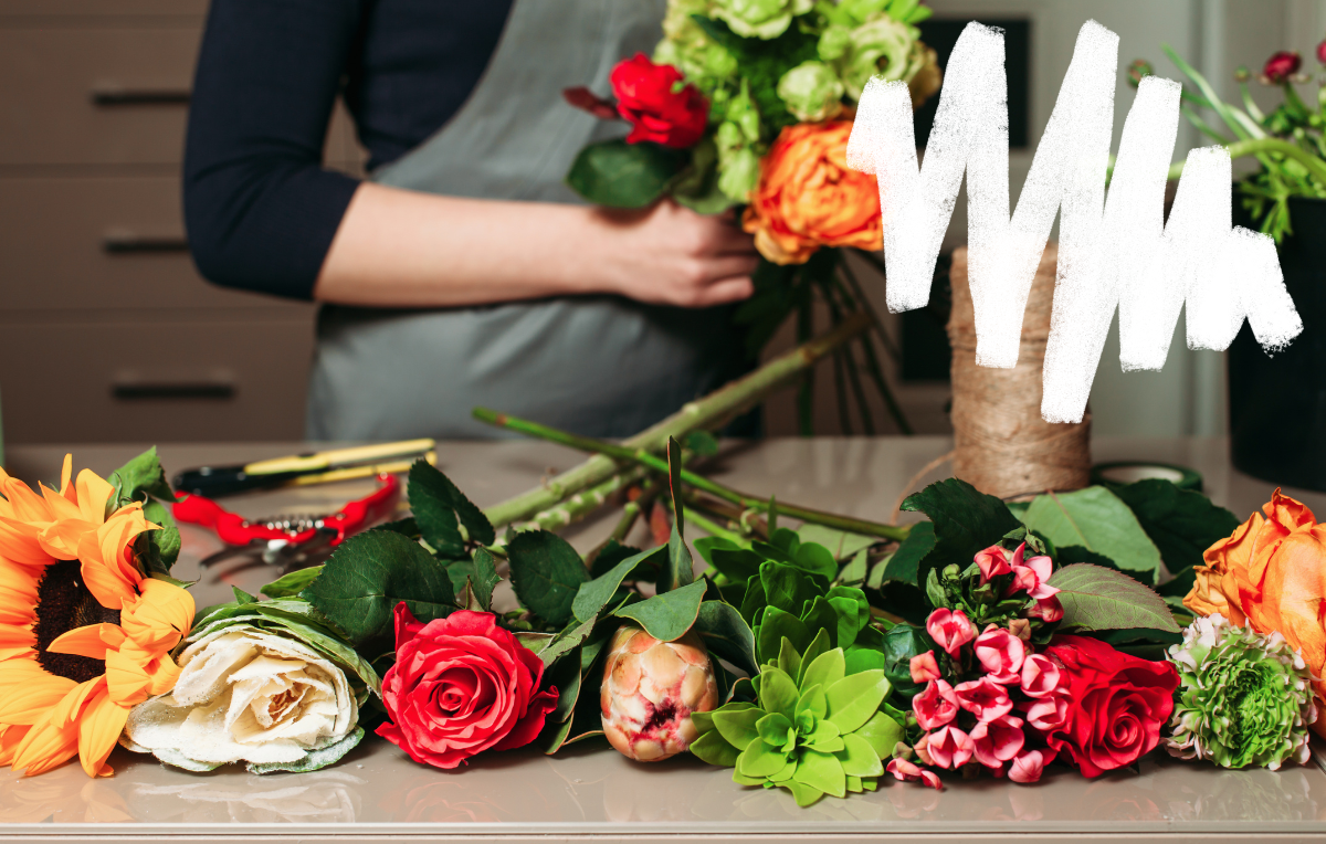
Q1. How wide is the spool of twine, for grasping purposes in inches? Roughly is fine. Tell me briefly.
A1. roughly 3 inches

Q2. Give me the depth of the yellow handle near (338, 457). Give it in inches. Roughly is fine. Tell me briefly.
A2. 37 inches.

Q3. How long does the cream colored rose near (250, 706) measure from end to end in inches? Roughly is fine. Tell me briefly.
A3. 4 inches or so.

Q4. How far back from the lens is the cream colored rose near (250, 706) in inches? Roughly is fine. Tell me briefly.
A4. 21 inches.

